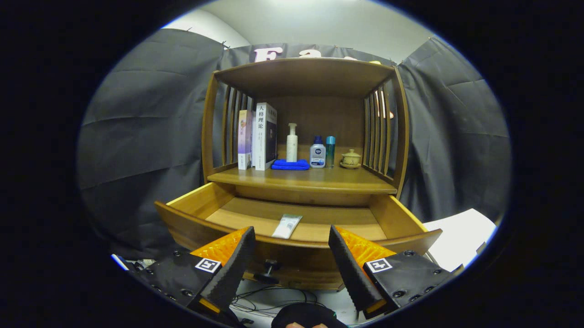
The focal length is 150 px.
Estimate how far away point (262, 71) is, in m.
0.36
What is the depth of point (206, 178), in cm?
38.3
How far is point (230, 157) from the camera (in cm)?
51.9
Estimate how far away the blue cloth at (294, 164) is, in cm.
52.9
